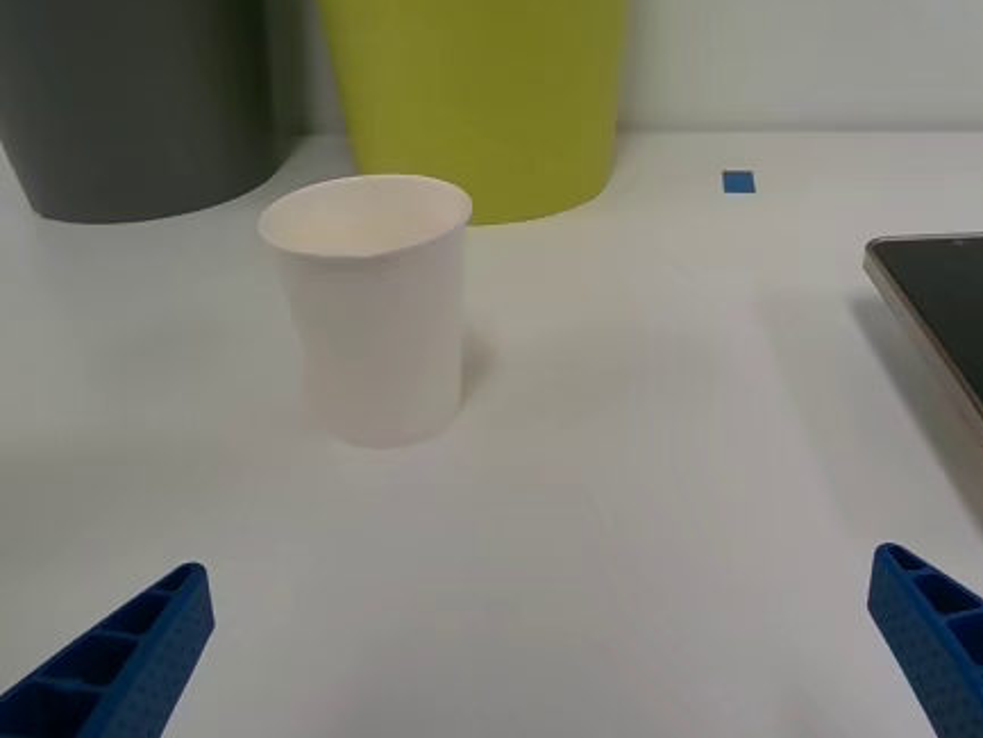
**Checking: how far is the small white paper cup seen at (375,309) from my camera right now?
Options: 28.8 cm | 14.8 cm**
28.8 cm

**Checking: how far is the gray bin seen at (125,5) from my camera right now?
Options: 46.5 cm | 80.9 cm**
46.5 cm

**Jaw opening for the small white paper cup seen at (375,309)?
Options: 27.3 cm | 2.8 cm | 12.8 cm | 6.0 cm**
6.0 cm

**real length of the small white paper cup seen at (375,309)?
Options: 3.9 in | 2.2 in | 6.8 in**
3.9 in

